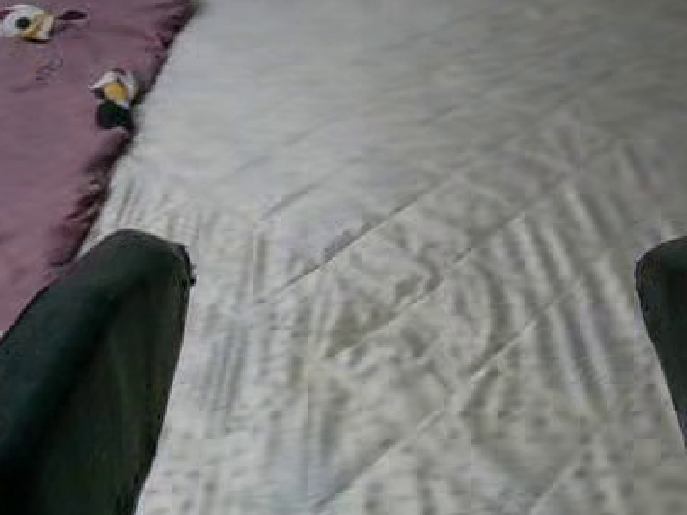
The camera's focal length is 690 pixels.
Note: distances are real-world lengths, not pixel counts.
point (x=193, y=177) to point (x=347, y=75) straight line = 29cm.
point (x=572, y=38) → point (x=563, y=364) length = 64cm.
point (x=245, y=147) distance to camera = 82cm.
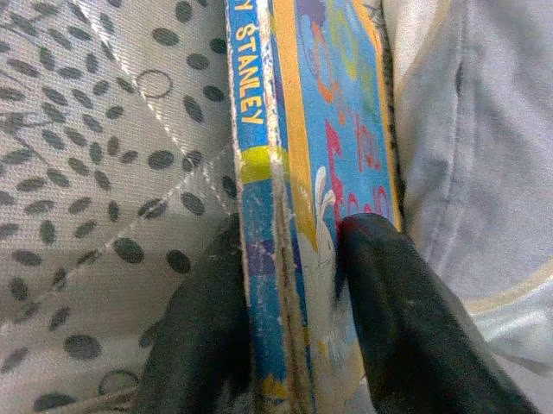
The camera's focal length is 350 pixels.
point (x=367, y=241) to point (x=390, y=263) straight line = 1cm.
point (x=487, y=310) → point (x=134, y=293) length = 18cm.
point (x=390, y=263) distance to camera = 7cm.
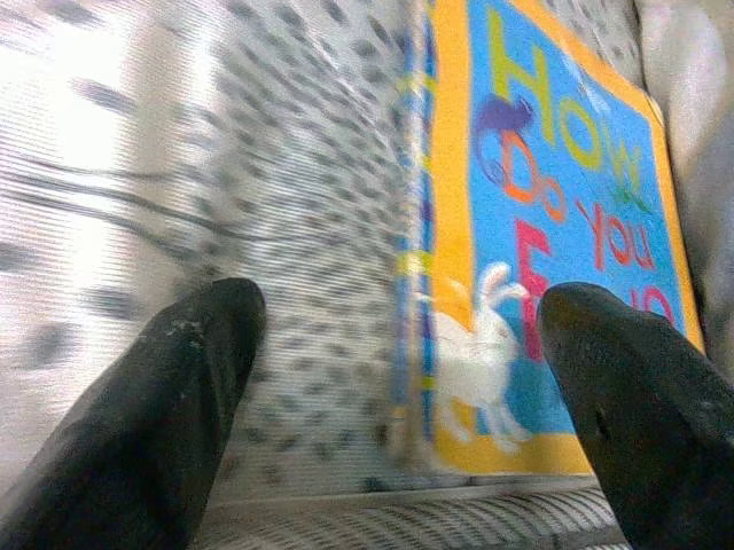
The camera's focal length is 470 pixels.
the book at (x=549, y=252) to point (x=429, y=252) straight line = 5cm.
point (x=353, y=518) → point (x=555, y=325) length = 6cm.
point (x=625, y=157) distance to camera = 20cm.
